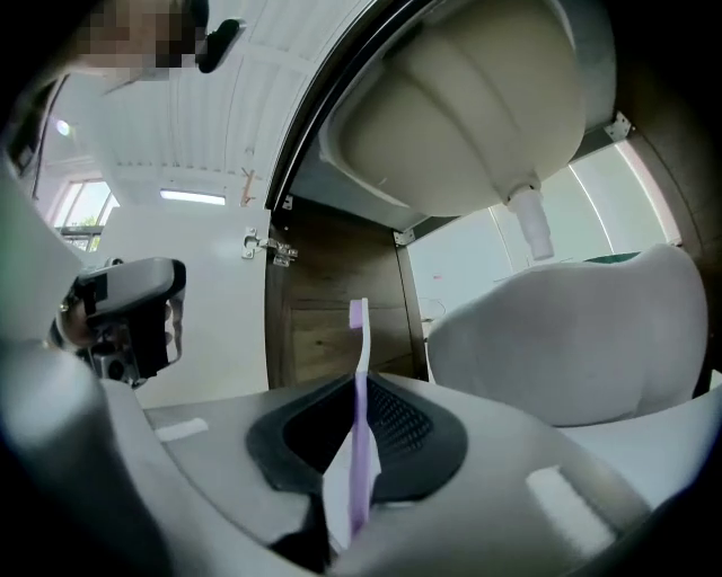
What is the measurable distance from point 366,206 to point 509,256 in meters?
2.809

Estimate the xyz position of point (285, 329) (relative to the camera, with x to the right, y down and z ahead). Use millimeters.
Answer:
(-136, 74, 286)

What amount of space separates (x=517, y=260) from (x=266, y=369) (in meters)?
3.121

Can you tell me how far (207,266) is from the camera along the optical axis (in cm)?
21.4

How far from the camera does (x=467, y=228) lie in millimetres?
2595

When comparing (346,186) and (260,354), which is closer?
(260,354)

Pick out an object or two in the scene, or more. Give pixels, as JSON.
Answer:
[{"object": "toothbrush", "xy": [359, 373]}]

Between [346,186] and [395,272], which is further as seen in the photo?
[395,272]

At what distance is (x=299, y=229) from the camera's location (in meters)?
0.354

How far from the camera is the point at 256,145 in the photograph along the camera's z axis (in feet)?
5.644

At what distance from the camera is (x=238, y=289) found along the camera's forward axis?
0.774ft

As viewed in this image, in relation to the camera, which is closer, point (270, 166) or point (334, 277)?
point (334, 277)

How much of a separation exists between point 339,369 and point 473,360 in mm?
261

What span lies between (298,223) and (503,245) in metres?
3.010

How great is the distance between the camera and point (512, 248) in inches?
81.46

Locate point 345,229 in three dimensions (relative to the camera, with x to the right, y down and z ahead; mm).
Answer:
(-42, -156, 434)

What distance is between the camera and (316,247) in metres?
0.369

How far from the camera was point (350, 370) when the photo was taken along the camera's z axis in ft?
1.112
